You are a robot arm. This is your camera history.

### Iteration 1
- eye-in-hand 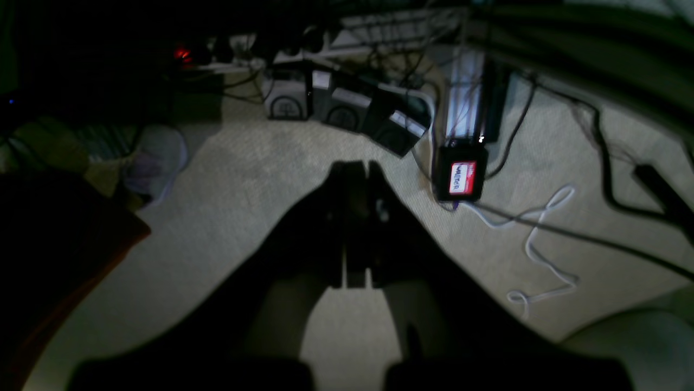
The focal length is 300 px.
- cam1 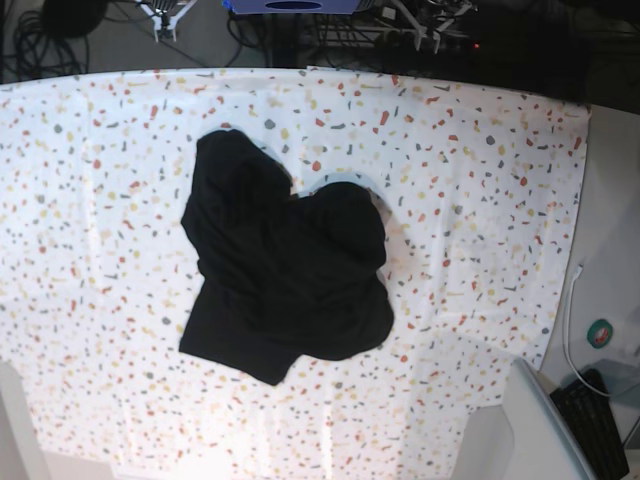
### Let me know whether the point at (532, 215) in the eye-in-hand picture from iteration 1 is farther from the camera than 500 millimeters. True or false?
true


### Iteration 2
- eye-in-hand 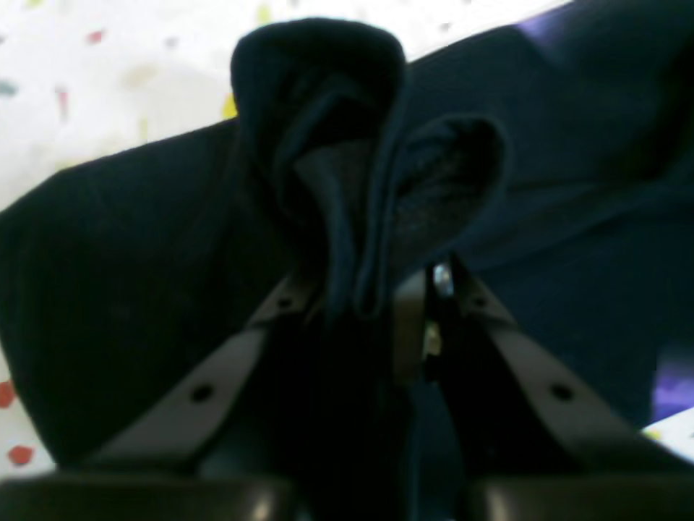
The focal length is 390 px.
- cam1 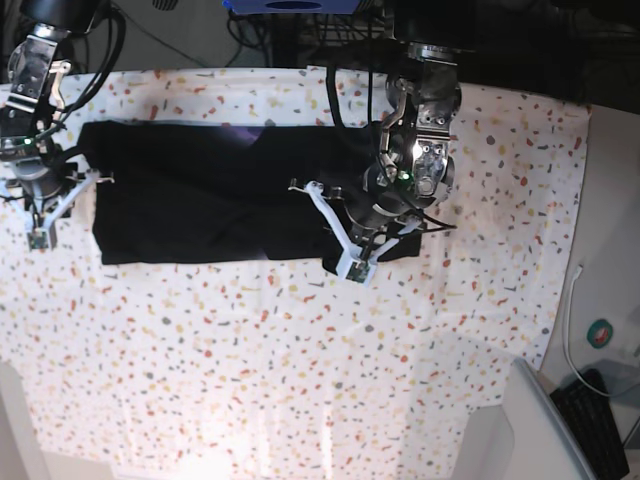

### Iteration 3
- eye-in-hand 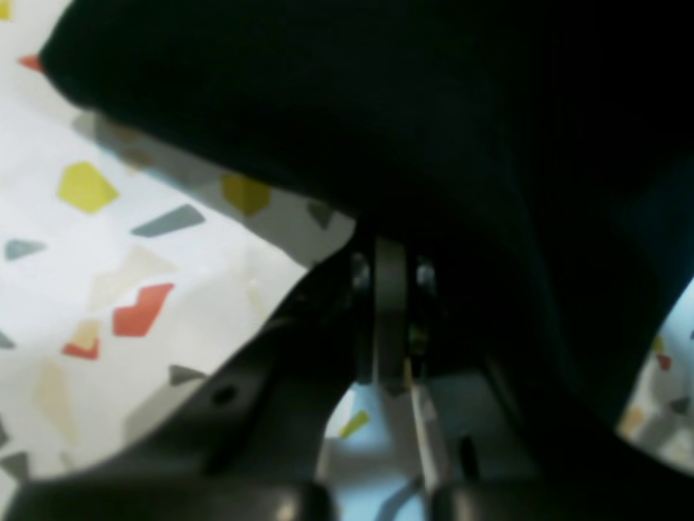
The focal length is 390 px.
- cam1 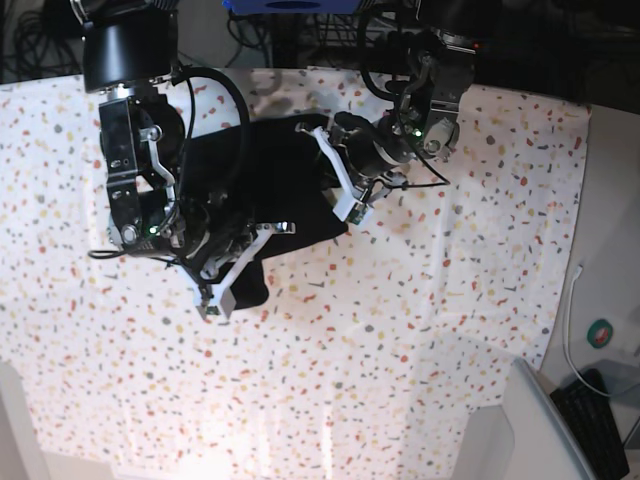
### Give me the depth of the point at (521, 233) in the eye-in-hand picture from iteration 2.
~159 millimeters

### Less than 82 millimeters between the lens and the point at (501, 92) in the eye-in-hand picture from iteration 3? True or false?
false

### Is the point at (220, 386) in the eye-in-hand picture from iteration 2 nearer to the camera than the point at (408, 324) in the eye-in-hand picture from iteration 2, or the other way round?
the point at (220, 386) in the eye-in-hand picture from iteration 2

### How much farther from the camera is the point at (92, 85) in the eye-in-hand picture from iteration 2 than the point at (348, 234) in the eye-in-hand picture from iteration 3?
51 millimeters

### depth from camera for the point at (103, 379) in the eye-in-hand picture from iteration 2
~162 millimeters

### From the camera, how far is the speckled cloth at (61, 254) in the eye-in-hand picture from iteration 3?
~105 millimeters

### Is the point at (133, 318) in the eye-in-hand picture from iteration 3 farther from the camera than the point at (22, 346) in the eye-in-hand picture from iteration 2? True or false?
false

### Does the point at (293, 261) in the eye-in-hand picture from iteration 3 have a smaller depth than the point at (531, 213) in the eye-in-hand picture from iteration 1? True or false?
true

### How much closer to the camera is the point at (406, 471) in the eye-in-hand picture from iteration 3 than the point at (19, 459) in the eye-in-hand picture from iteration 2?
47 millimeters

